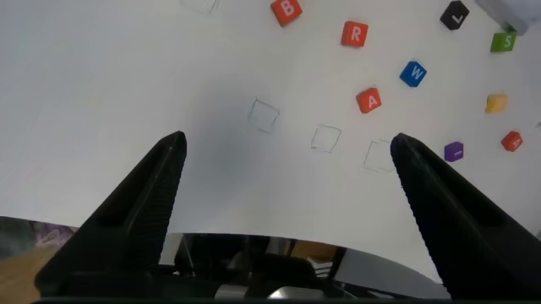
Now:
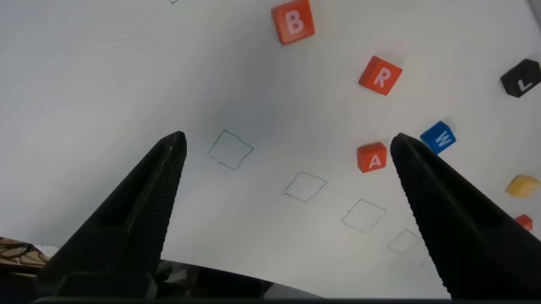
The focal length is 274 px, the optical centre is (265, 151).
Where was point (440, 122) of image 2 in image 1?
[410, 62]
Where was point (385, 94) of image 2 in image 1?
[362, 45]
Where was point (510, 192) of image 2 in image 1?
[488, 111]
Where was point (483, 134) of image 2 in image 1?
[447, 65]
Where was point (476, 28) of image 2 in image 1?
out of view
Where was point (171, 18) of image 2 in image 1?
[207, 23]
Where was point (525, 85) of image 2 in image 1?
[458, 18]
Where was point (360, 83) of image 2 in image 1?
[342, 43]
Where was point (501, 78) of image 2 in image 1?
[440, 18]
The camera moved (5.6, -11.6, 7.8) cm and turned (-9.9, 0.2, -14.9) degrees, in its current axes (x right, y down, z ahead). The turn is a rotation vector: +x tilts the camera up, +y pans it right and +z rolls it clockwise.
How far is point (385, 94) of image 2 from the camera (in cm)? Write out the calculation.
In image 1: (362, 45)
Lens distortion: small
Corrected for the turn = (362, 45) rotated by (9.9, -0.2, 14.9) degrees = (401, 19)
Disparity in y = 19 − 94 = -75 px
Pixels from centre = 19 − 151 = -132 px
Depth = (focal length × move down − pixels from centre × move ahead) ÷ disparity = (274 × (-11.6) − (-132) × 7.8) ÷ (-75) = (-3178.4 − (-1029.6)) ÷ (-75) = -2148.8 ÷ (-75) = 28.7 cm
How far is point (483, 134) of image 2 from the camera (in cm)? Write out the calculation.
In image 1: (447, 65)
Lens distortion: small
Corrected for the turn = (447, 65) rotated by (9.9, -0.2, 14.9) degrees = (479, 65)
Disparity in y = 65 − 134 = -69 px
Pixels from centre = 65 − 151 = -86 px
Depth = (focal length × move down − pixels from centre × move ahead) ÷ disparity = (274 × (-11.6) − (-86) × 7.8) ÷ (-69) = (-3178.4 − (-670.8)) ÷ (-69) = -2507.6 ÷ (-69) = 36.3 cm
